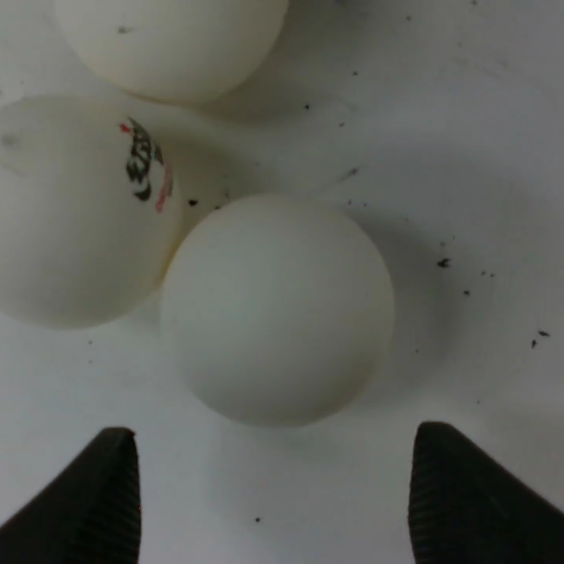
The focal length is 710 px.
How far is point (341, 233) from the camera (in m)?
0.112
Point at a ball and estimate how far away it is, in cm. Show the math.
Pixel: (276, 300)
Edge pixels: (161, 310), (393, 310)
Apparent size = 393 − 161 = 232 px
True size ≈ 3.7 cm
Depth = focal length × true size ÷ apparent size = 710 × 3.7 ÷ 232 = 11.3 cm
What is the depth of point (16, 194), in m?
0.105
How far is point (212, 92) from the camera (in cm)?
11.9
